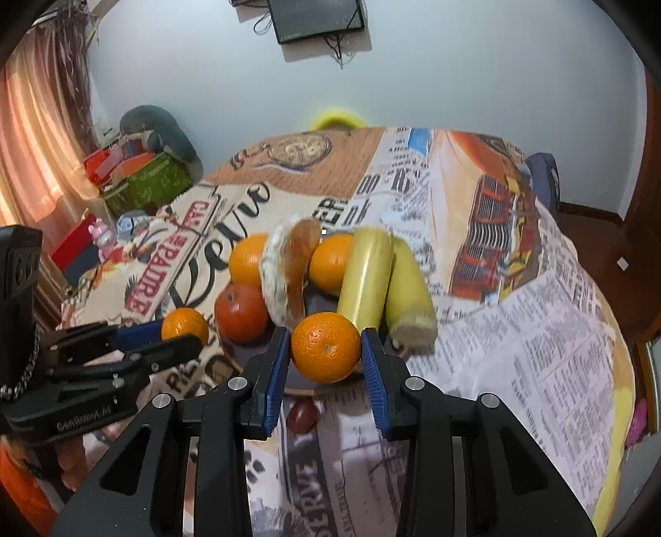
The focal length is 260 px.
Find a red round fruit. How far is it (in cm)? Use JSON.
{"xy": [242, 316], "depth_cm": 19.3}
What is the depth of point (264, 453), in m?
0.15
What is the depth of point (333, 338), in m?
0.11
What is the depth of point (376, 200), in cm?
33.9
